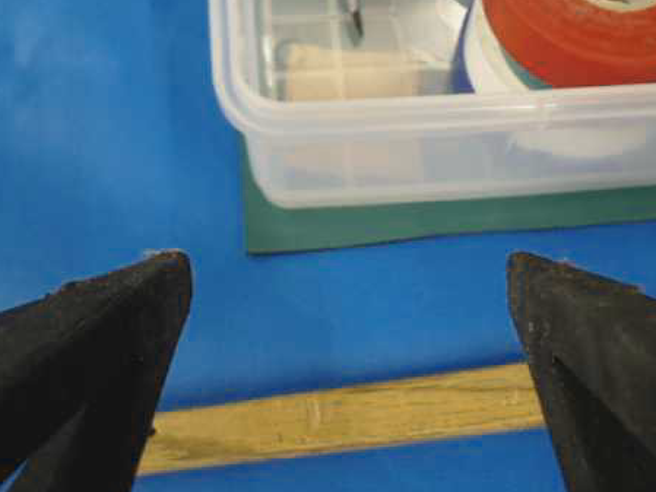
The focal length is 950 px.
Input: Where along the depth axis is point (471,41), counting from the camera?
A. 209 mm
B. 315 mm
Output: B
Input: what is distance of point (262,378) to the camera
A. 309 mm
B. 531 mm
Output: A
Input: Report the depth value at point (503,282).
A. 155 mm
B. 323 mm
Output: B
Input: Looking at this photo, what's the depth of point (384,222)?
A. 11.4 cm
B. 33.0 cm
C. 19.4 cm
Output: B
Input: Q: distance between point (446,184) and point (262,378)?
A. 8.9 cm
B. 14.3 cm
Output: A
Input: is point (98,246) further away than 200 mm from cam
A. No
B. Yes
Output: B
